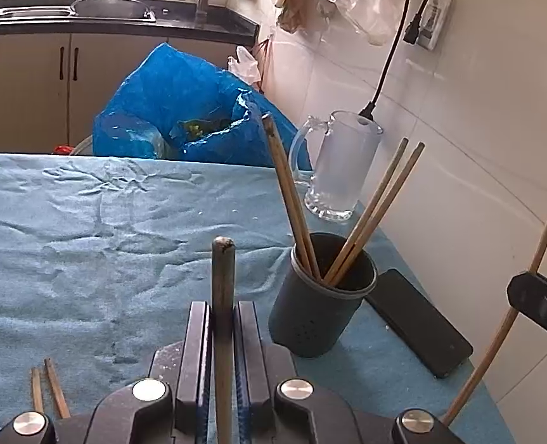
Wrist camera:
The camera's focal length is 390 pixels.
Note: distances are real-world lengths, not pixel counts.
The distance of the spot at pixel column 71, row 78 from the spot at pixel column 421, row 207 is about 129 cm.
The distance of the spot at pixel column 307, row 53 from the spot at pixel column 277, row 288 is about 84 cm.
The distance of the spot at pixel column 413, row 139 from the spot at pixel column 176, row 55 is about 52 cm.
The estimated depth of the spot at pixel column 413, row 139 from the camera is 70 cm.
